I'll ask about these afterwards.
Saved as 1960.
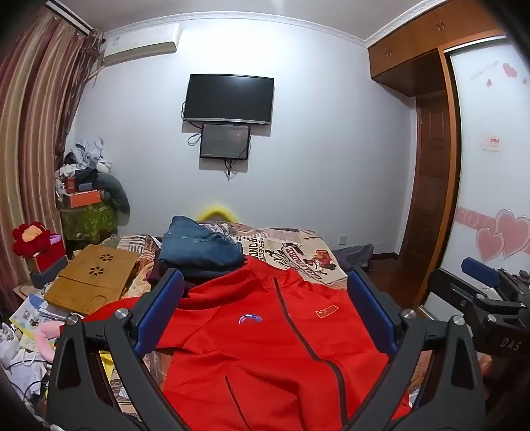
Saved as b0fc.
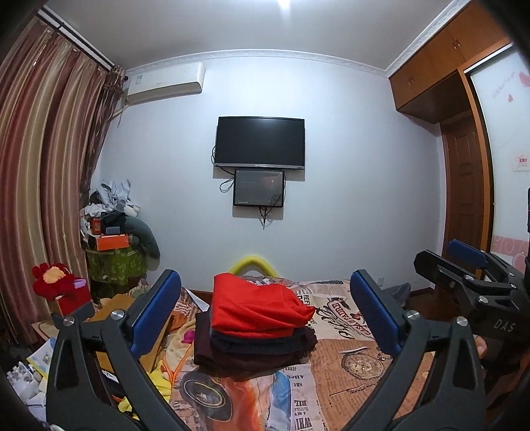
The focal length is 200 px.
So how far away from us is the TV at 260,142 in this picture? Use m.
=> 1.567
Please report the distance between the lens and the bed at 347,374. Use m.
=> 0.374
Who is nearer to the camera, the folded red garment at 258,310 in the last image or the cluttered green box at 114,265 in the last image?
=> folded red garment
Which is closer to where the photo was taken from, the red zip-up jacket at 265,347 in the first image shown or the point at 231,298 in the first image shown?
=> red zip-up jacket at 265,347 in the first image shown
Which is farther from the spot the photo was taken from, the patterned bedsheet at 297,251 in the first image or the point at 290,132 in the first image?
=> point at 290,132 in the first image
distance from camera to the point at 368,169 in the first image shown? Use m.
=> 1.866
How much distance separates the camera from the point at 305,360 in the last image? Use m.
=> 0.464
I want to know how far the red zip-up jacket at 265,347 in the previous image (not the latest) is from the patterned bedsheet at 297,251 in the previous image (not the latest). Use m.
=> 0.640
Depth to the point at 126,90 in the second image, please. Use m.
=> 1.545
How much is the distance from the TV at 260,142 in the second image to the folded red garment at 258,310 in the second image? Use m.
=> 1.379
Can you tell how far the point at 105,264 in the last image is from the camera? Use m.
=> 1.180
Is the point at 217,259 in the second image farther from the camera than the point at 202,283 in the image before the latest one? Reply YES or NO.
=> YES
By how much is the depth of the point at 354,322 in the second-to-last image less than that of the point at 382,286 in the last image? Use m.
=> 1.324
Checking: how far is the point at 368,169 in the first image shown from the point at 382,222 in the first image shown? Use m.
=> 0.644
